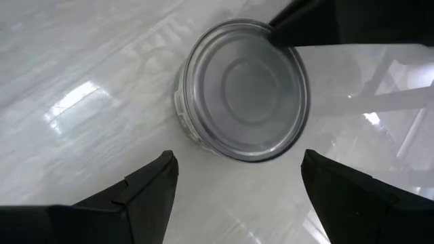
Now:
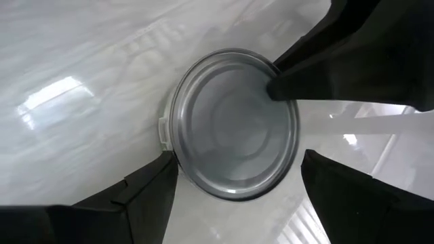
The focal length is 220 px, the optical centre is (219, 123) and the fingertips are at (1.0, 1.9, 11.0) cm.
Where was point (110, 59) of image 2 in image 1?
[124, 60]
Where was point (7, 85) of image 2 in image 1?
[35, 95]
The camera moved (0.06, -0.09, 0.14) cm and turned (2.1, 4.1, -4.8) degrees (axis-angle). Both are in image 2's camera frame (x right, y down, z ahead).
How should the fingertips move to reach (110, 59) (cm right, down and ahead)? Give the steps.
In image 1: (124, 60)
Lens distortion: small
Corrected for the turn = (124, 60) rotated by (-2.1, -4.1, 4.8) degrees = (111, 58)
Shift in x = 111 − 110 = 1 px, too small to triangulate
Depth ≈ 12.1 cm
Right of the camera = (x − centre x) × depth ÷ focal length = (110 − 219) × 12.1 ÷ 220 = -6.0 cm
Down from the camera = (y − centre y) × depth ÷ focal length = (59 − 123) × 12.1 ÷ 220 = -3.5 cm
Offset = (right, down, depth) − fingertips = (-6.0, -3.5, 12.1) − (1.0, 1.9, 11.0) = (-7.0, -5.4, 1.1) cm
Between the fingers? no
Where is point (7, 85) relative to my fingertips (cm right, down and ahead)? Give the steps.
In image 1: (35, 95)
Lens distortion: small
Corrected for the turn = (35, 95) rotated by (-2.1, -4.1, 4.8) degrees = (11, 85)
Shift in x = 11 − 7 = 4 px, too small to triangulate
Depth ≈ 10.1 cm
Right of the camera = (x − centre x) × depth ÷ focal length = (7 − 219) × 10.1 ÷ 220 = -9.7 cm
Down from the camera = (y − centre y) × depth ÷ focal length = (85 − 123) × 10.1 ÷ 220 = -1.7 cm
Offset = (right, down, depth) − fingertips = (-9.7, -1.7, 10.1) − (1.0, 1.9, 11.0) = (-10.7, -3.6, -0.9) cm
Between the fingers? no
